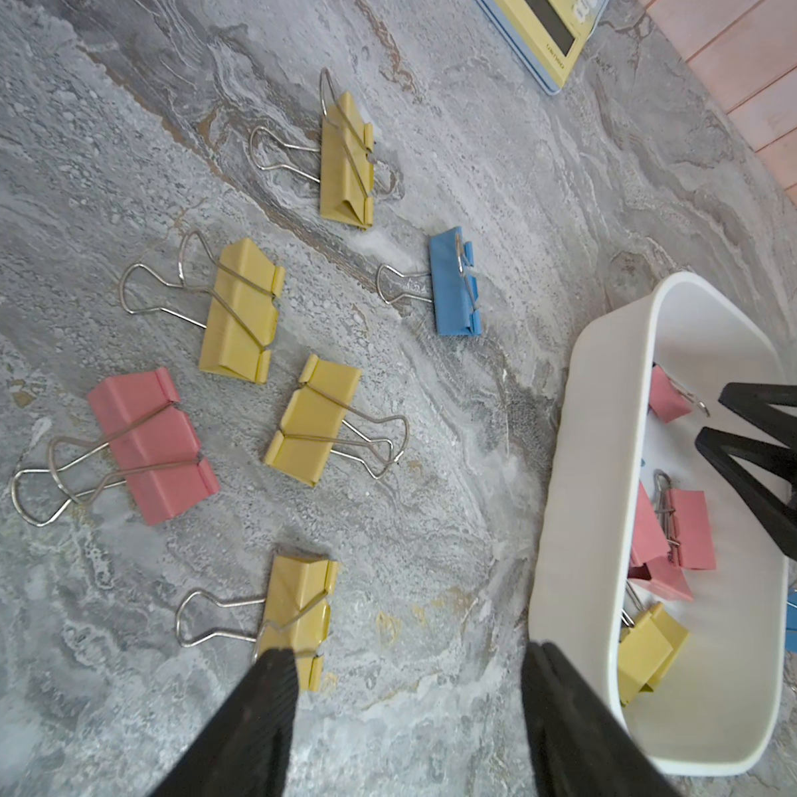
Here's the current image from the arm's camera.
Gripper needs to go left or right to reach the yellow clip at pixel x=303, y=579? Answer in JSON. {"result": "left"}
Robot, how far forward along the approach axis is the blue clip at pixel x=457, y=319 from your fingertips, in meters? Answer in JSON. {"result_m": 0.164}
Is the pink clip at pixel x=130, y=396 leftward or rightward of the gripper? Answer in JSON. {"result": "left"}
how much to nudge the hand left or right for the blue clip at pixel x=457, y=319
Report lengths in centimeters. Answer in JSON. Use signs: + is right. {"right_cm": 2.5}
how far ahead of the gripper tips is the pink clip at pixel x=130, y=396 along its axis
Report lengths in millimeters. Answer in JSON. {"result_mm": 79}
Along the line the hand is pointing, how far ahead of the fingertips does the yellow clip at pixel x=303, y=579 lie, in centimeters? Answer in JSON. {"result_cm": 6.6}
